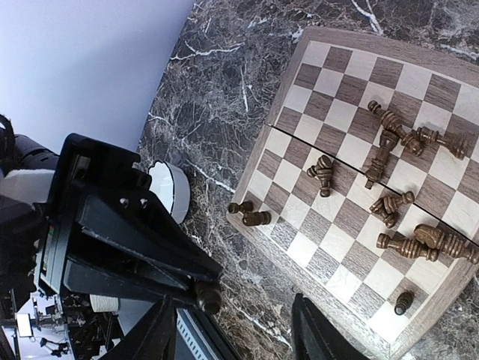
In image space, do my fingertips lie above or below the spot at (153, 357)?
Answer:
above
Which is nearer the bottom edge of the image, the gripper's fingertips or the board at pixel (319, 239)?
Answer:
the gripper's fingertips
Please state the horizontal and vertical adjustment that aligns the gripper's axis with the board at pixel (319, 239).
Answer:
91 millimetres right and 78 millimetres down
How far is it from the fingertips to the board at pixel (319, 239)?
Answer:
185 millimetres
